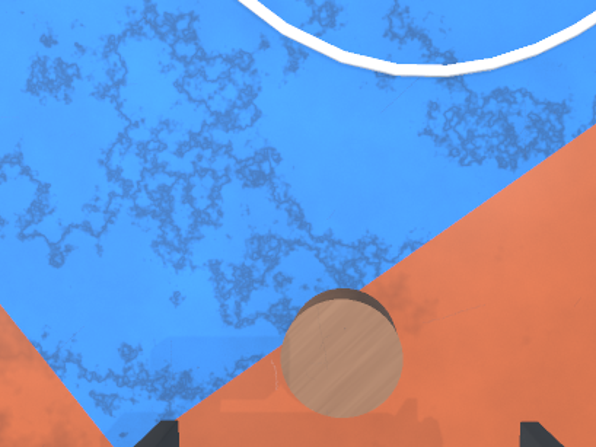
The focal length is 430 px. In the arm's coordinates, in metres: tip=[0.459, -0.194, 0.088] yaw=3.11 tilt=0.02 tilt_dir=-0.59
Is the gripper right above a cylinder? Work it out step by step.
Cylinder: pixel (341, 354)
Where the gripper would land: (350, 370)
Error right in the image ≈ -0.003 m
Error up in the image ≈ 0.007 m
Image right, in the arm's axes = (cos(yaw), sin(yaw)) = (cos(3.11), sin(3.11)) = (-1.000, 0.032)
Image up, in the arm's axes = (-sin(yaw), cos(yaw)) = (-0.032, -1.000)
Move = error right · image right + error up · image up = -0.003 · (-1.000, 0.032) + 0.007 · (-0.032, -1.000) = (0.003, -0.007) m
Goal = tip + move = (0.459, -0.194) + (0.003, -0.007) = (0.462, -0.201) m
Length of the move = √(0.003² + (-0.007)²) = 0.008 m
Lined up (within 0.02 m)? 0.008 < 0.02, so yes
